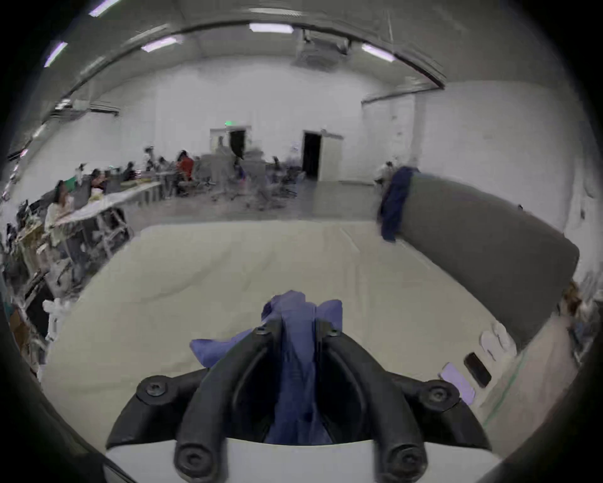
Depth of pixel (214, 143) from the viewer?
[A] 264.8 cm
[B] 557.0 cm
[B]
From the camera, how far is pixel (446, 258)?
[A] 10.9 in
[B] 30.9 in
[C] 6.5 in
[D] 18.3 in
[B]
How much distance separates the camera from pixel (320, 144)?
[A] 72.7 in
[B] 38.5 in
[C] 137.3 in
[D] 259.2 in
[D]
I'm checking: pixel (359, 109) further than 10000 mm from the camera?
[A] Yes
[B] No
[B]
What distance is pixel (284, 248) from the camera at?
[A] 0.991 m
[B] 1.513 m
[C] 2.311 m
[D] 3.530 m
[A]
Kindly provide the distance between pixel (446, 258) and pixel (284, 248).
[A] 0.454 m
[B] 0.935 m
[B]
